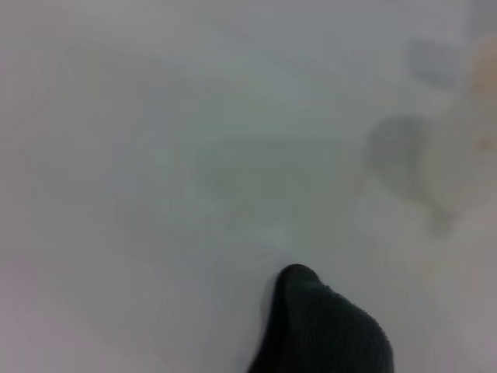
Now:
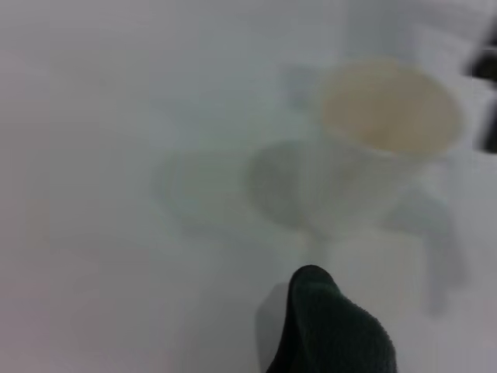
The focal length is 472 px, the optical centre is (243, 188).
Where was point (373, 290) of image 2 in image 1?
[466, 270]
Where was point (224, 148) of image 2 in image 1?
[321, 117]
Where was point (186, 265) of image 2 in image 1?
[283, 223]
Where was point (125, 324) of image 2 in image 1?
[225, 269]
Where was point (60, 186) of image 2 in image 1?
[167, 136]
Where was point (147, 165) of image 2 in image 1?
[246, 126]
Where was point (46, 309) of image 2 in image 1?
[155, 246]
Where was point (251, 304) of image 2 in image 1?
[345, 267]
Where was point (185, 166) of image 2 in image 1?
[283, 131]
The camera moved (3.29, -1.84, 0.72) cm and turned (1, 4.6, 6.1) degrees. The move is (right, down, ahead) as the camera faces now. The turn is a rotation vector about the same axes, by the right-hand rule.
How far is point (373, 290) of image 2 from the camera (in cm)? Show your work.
In image 1: (466, 270)
Lens distortion: small
With the camera's turn undone = (466, 270) rotated by (-1, -4.6, -6.1) degrees = (429, 254)
Parallax in x = 429 - 373 = 56 px
Pixels from centre = 429 - 243 = 186 px
Depth = (focal length * move right - pixels from centre * move ahead) / parallax = (472 * 3.29 - 186 * 0.72) / 56 = (1552.88 - 133.92) / 56 = 1418.96 / 56 = 25.3 cm
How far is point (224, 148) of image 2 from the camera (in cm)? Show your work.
In image 1: (321, 117)
Lens distortion: small
With the camera's turn undone = (321, 117) rotated by (-1, -4.6, -6.1) degrees = (275, 120)
Parallax in x = 275 - 224 = 51 px
Pixels from centre = 275 - 243 = 32 px
Depth = (focal length * move right - pixels from centre * move ahead) / parallax = (472 * 3.29 - 32 * 0.72) / 51 = (1552.88 - 23.04) / 51 = 1529.84 / 51 = 30.0 cm
